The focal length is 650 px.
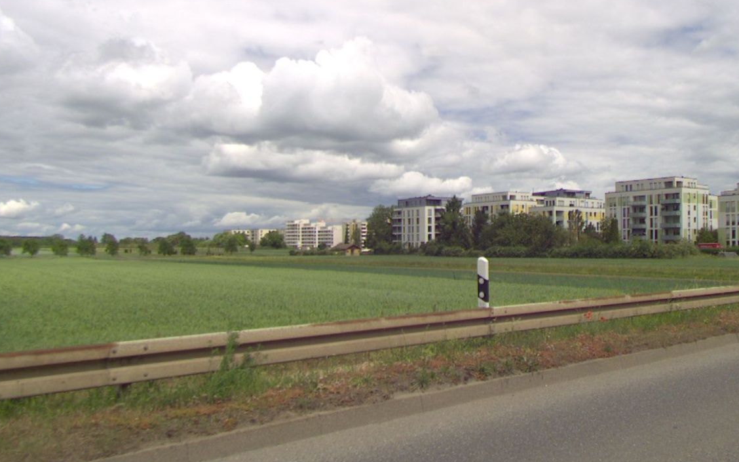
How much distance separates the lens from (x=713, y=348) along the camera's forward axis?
8.28 m

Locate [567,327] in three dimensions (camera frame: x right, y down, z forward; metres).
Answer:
(2.50, 1.17, 7.99)

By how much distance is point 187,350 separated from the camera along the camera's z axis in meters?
12.7

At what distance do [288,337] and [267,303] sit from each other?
8566 mm

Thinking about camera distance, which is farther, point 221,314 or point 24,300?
point 24,300

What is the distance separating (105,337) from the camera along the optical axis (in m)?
14.2

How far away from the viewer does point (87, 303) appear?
80.8ft

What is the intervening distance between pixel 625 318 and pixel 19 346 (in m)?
11.1

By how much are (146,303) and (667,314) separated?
19626 millimetres

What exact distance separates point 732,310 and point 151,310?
16778mm

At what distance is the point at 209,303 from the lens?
24258mm

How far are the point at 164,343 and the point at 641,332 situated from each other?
29.0 ft

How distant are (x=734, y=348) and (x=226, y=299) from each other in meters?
20.1

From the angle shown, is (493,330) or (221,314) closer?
(493,330)

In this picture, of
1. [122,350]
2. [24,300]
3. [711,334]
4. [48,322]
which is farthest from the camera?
[24,300]

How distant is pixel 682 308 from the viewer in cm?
938

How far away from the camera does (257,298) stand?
82.0ft

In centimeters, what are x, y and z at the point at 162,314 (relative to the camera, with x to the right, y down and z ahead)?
(-617, 241, 2012)

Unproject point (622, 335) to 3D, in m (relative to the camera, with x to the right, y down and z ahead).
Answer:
(3.12, 1.23, 7.77)

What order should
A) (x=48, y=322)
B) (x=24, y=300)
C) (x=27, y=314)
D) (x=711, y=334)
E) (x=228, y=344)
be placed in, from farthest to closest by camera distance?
(x=24, y=300)
(x=27, y=314)
(x=48, y=322)
(x=228, y=344)
(x=711, y=334)

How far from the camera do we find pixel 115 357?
39.6 ft

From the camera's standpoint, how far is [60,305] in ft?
83.5
